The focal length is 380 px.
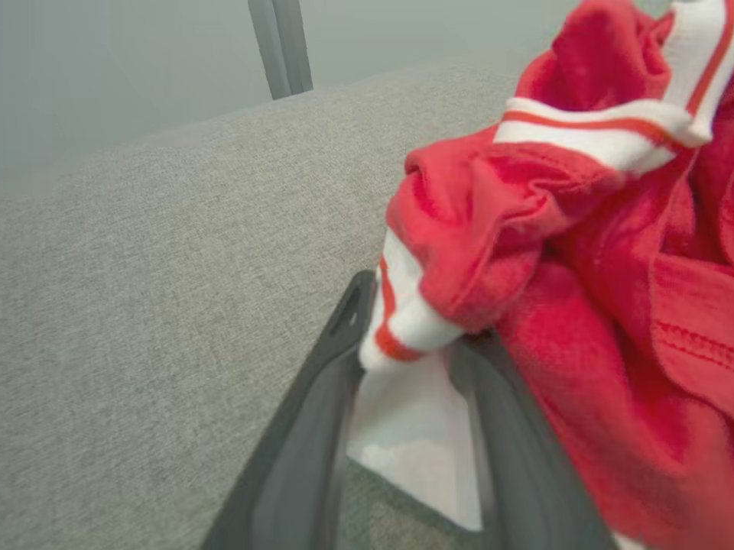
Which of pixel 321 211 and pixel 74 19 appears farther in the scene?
pixel 74 19

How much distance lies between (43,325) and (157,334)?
0.166ft

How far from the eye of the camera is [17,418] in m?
0.13

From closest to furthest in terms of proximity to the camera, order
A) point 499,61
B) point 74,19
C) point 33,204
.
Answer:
point 33,204 → point 499,61 → point 74,19

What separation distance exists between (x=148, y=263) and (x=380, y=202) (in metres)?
0.11

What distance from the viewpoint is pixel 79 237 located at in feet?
0.63

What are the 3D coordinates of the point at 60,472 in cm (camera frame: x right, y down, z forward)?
(-9.5, 6.1, 11.9)

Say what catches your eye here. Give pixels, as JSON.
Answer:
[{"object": "garment", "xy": [631, 305]}]

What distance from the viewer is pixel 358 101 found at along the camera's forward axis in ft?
0.94

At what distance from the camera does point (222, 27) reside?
497 millimetres

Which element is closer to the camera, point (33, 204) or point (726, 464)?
point (726, 464)

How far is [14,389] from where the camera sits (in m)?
0.14

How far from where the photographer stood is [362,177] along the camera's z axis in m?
0.21

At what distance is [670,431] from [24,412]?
19.5 cm

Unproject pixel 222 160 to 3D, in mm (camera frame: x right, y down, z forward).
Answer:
(-90, -72, 236)

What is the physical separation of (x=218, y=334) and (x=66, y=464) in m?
0.06

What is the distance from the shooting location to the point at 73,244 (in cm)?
18.9

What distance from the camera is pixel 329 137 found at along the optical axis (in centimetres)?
24.5
